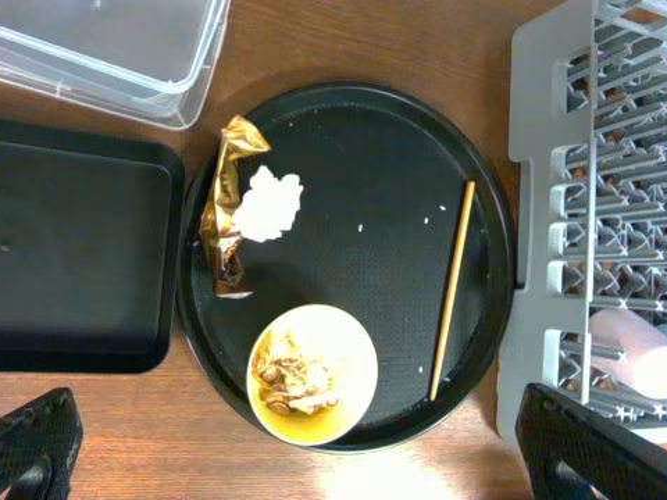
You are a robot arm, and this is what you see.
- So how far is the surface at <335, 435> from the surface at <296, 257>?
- 166mm.
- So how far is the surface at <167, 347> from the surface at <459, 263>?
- 317mm.
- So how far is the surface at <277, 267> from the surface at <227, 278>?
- 56mm.
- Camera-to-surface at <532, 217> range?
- 509mm.
